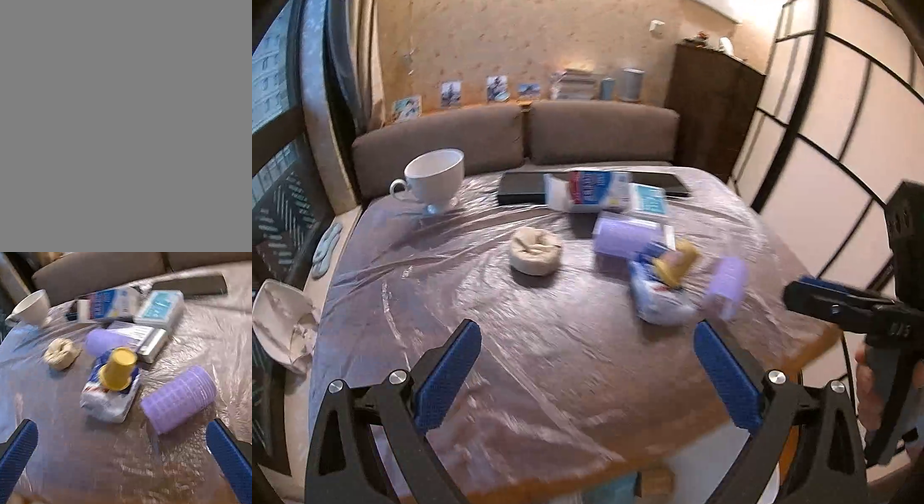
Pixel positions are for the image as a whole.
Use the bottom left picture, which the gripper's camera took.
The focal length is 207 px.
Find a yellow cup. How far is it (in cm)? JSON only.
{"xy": [119, 369], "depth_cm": 21.2}
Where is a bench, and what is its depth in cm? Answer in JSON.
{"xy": [250, 347], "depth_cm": 22.0}
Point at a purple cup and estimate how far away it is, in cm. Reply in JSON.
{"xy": [178, 402], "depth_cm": 18.6}
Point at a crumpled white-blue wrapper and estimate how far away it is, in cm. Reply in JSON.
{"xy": [106, 401], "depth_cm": 22.3}
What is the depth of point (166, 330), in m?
0.283
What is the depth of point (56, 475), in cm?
20.7
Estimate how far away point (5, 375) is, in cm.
38.3
